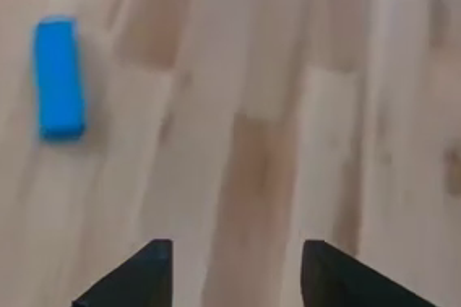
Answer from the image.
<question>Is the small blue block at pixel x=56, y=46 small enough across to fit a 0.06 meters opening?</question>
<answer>Yes.</answer>
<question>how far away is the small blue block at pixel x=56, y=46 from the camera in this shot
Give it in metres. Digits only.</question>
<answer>0.32</answer>
